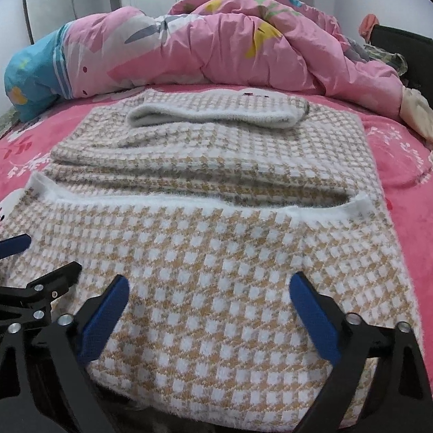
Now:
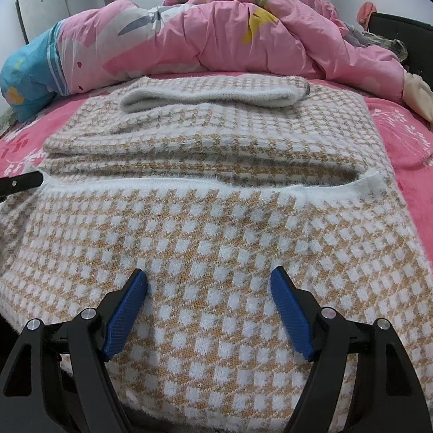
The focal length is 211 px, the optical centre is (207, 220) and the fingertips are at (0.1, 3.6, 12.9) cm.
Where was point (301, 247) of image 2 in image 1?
[296, 261]
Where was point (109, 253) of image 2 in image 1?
[121, 265]
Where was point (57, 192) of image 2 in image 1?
[67, 204]
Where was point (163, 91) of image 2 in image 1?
[169, 108]
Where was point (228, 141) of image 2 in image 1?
[231, 165]
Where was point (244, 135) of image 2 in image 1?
[246, 159]
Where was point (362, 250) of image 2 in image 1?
[349, 266]
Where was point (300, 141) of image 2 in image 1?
[297, 166]
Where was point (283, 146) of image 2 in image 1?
[281, 171]
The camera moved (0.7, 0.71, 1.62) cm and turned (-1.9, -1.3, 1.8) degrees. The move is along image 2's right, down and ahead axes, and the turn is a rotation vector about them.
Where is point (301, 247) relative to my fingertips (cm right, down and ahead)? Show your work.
Same point in image 1: (296, 261)
Lens distortion: small
Corrected for the turn = (296, 261) rotated by (1.9, 1.3, -1.8) degrees = (302, 251)
Parallax in y = 251 − 247 = 4 px, too small to triangulate
Depth by eye ≈ 11.6 cm
Right of the camera ≈ 5.6 cm
Down from the camera ≈ 1.6 cm
Offset = (right, down, depth) − fingertips = (5.6, 1.6, 11.6) − (0.1, 3.6, 12.9) = (5.5, -2.0, -1.3) cm
Between the fingers? no
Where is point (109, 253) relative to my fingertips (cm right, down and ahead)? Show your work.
Same point in image 1: (121, 265)
Lens distortion: too large to triangulate
Depth by eye ≈ 12.2 cm
Right of the camera ≈ -6.2 cm
Down from the camera ≈ 2.1 cm
Offset = (right, down, depth) − fingertips = (-6.2, 2.1, 12.2) − (0.1, 3.6, 12.9) = (-6.3, -1.5, -0.7) cm
Between the fingers? no
